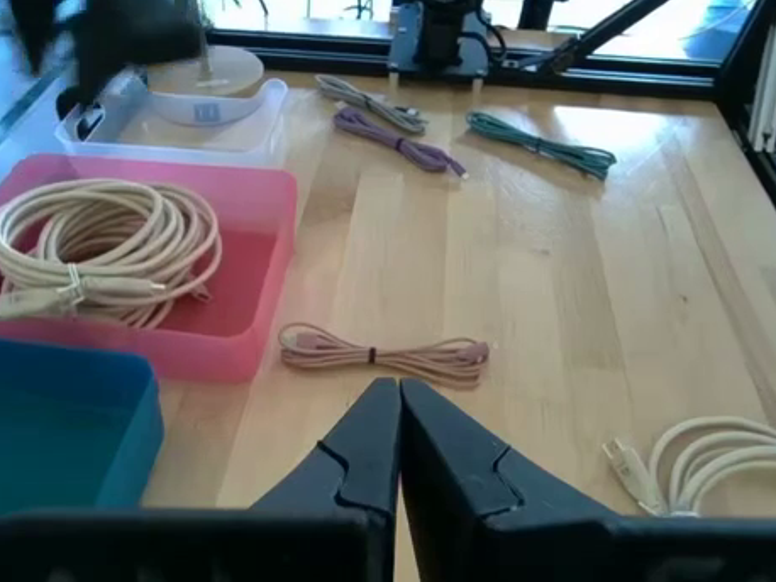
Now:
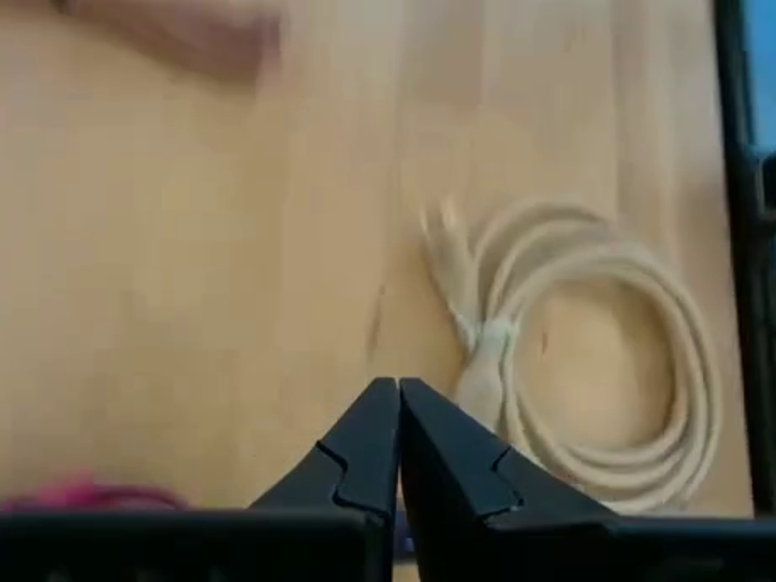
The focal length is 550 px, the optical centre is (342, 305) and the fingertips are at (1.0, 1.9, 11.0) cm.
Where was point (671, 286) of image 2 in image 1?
out of view
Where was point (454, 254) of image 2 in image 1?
[633, 465]
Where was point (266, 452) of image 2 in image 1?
out of view
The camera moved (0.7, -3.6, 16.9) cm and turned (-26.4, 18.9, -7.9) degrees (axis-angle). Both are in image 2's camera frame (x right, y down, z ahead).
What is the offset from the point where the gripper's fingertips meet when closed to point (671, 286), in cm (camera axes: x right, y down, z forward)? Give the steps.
Match in image 1: out of view, so can't triangulate
Depth: about 30.7 cm
Right of the camera: about 18.6 cm
Down from the camera: about -1.1 cm
Offset = (right, down, depth) - fingertips = (18.6, -1.1, 30.7) - (1.0, 1.9, 11.0) = (17.6, -3.0, 19.7) cm
Between the fingers? no
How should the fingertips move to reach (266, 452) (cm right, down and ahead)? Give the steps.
Match in image 1: out of view, so can't triangulate
Depth: about 20.9 cm
Right of the camera = (x - centre x) * depth / focal length = (266 - 342) * 20.9 / 550 = -2.9 cm
Down from the camera = (y - centre y) * depth / focal length = (452 - 305) * 20.9 / 550 = 5.6 cm
Offset = (right, down, depth) - fingertips = (-2.9, 5.6, 20.9) - (1.0, 1.9, 11.0) = (-3.9, 3.7, 9.9) cm
Between the fingers? no
